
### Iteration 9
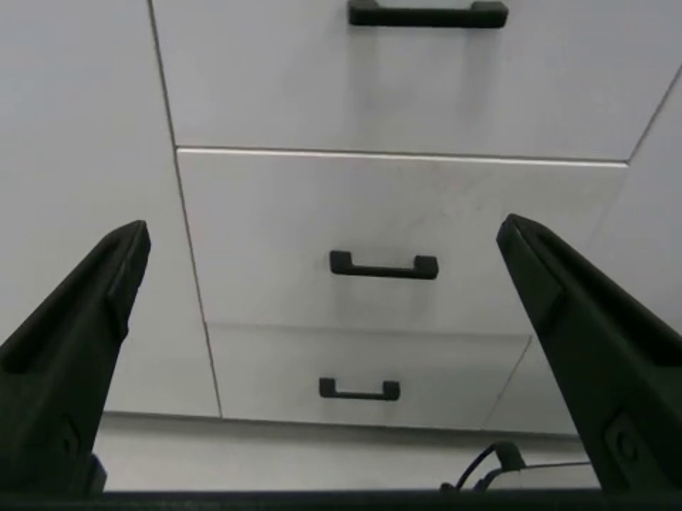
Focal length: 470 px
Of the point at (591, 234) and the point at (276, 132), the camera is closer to the point at (276, 132).

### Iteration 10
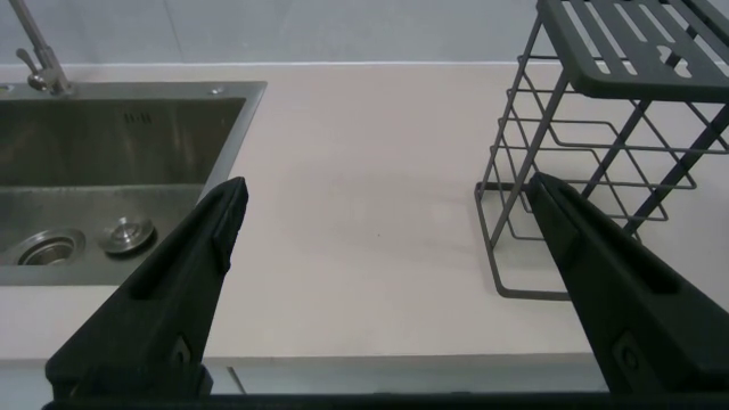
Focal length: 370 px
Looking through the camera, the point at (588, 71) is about 0.212 metres away.

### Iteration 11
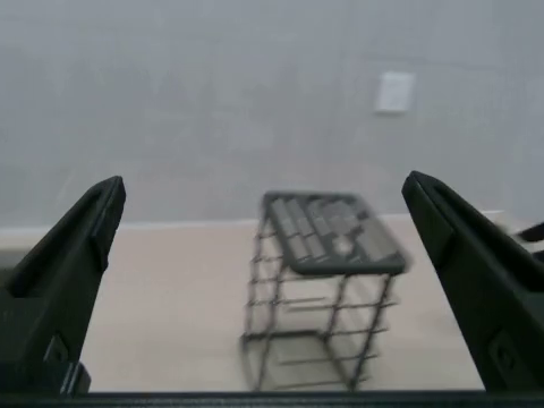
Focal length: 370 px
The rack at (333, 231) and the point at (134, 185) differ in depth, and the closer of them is the rack at (333, 231).

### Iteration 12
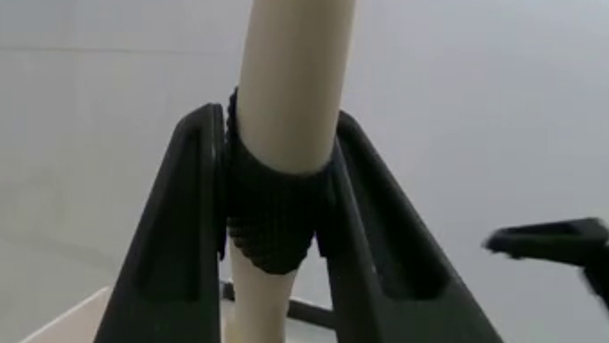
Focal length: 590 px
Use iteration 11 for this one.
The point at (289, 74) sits 0.813 metres from the camera.
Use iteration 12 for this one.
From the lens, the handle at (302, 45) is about 0.081 metres away.
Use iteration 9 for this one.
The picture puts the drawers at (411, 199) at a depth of 0.413 metres.
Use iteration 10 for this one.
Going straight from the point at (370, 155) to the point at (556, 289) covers 0.268 metres.
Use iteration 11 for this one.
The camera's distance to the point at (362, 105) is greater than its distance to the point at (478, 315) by 0.815 metres.
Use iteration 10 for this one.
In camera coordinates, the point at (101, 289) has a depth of 0.341 metres.
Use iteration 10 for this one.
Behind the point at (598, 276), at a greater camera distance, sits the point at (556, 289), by 0.249 metres.
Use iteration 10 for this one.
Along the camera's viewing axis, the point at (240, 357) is 0.295 metres out.
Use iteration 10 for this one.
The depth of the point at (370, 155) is 0.491 metres.
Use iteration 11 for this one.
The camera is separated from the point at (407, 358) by 0.525 metres.
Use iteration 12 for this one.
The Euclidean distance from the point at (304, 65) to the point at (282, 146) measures 0.013 metres.
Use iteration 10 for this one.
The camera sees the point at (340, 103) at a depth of 0.593 metres.
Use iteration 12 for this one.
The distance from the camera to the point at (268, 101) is 0.087 metres.
